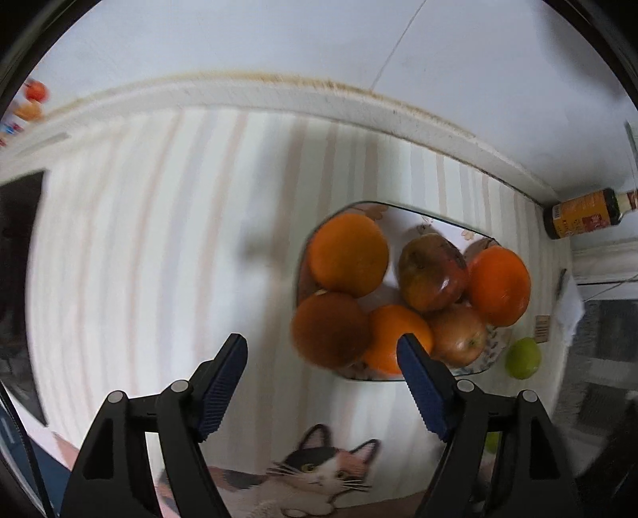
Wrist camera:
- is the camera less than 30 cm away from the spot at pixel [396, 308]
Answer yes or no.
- Yes.
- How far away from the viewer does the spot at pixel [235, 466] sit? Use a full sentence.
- Measured from the camera, the spot at pixel [235, 466] is 19.2 cm away.
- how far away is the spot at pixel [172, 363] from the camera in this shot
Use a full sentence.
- In this image, the depth of the spot at pixel [172, 363] is roughly 19.3 cm.
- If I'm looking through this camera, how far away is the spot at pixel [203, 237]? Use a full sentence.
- The depth of the spot at pixel [203, 237] is 20.8 cm.
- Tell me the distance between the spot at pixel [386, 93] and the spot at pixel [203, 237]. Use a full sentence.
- In the real scene, the spot at pixel [386, 93] and the spot at pixel [203, 237] are separated by 23.5 cm, point to point.
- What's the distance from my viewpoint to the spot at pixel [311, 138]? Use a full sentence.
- The distance from the camera to the spot at pixel [311, 138] is 23.4 cm.
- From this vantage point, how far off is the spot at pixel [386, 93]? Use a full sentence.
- Seen from the camera, the spot at pixel [386, 93] lies at a depth of 19.9 cm.
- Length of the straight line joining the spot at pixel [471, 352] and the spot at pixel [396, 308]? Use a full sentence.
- The actual distance between the spot at pixel [471, 352] and the spot at pixel [396, 308] is close to 8.3 cm.
